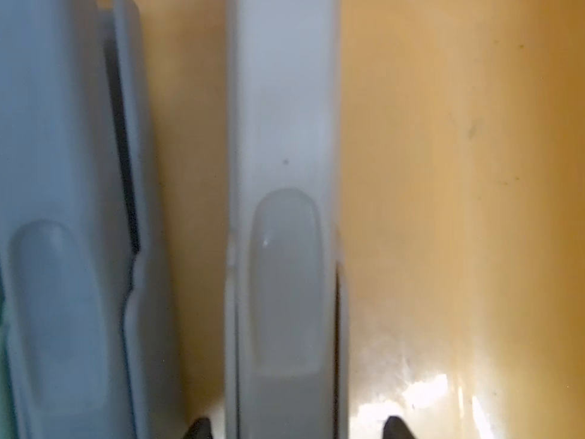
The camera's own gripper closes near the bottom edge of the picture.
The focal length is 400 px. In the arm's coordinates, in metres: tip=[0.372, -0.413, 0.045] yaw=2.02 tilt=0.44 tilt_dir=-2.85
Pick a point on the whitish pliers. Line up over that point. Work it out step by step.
Whitish pliers: pixel (283, 137)
Where the gripper would land: (307, 435)
Error right in the picture ≈ -0.005 m
Error up in the picture ≈ 0.063 m
Picture right, in the arm's axes = (cos(yaw), sin(yaw)) = (cos(2.02), sin(2.02)) = (-0.434, 0.901)
Picture up, in the arm's axes = (-sin(yaw), cos(yaw)) = (-0.901, -0.434)
Move = error right × picture right + error up × picture up = -0.005 × (-0.434, 0.901) + 0.063 × (-0.901, -0.434) = (-0.055, -0.032) m
Target = tip + move = (0.372, -0.413) + (-0.055, -0.032) = (0.317, -0.445) m
Distance to move = √((-0.055)² + (-0.032)²) = 0.064 m
Lined up before the move (within 0.02 m)? 0.064 ≥ 0.02, so no
